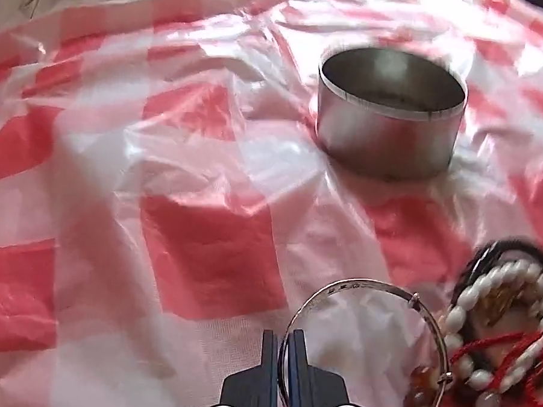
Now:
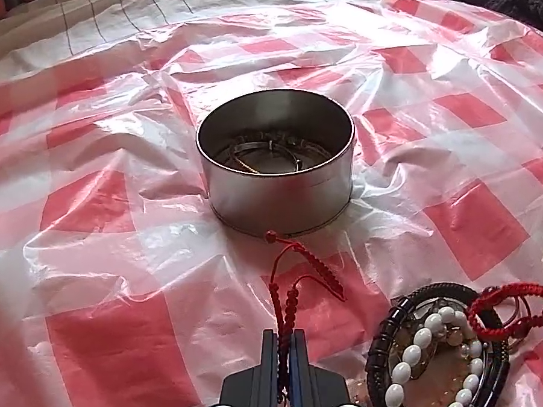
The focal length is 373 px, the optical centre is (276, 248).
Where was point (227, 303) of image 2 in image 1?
[326, 217]
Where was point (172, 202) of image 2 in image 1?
[273, 125]
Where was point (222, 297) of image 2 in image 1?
[322, 211]
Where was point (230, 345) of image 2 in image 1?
[324, 257]
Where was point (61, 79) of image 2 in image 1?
[159, 10]
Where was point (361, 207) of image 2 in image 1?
[452, 164]
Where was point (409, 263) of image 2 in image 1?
[492, 221]
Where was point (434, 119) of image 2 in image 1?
[520, 106]
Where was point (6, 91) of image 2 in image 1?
[100, 13]
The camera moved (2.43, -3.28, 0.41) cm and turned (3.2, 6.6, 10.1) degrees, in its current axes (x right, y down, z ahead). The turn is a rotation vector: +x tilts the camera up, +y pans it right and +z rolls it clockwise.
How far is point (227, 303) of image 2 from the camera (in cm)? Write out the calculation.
In image 1: (326, 217)
Lens distortion: small
With the camera's turn undone = (326, 217) rotated by (-3.2, -6.6, -10.1) degrees = (279, 234)
Disparity in y = 234 − 303 = -69 px
Pixels from centre = 234 − 248 = -14 px
Depth = (focal length × move down − pixels from centre × move ahead) ÷ disparity = (373 × (-3.28) − (-14) × 0.41) ÷ (-69) = (-1223.44 − (-5.74)) ÷ (-69) = -1217.7 ÷ (-69) = 17.6 cm
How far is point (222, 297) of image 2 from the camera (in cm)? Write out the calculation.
In image 1: (322, 211)
Lens distortion: small
With the camera's turn undone = (322, 211) rotated by (-3.2, -6.6, -10.1) degrees = (274, 228)
Disparity in y = 228 − 297 = -69 px
Pixels from centre = 228 − 248 = -20 px
Depth = (focal length × move down − pixels from centre × move ahead) ÷ disparity = (373 × (-3.28) − (-20) × 0.41) ÷ (-69) = (-1223.44 − (-8.2)) ÷ (-69) = -1215.24 ÷ (-69) = 17.6 cm
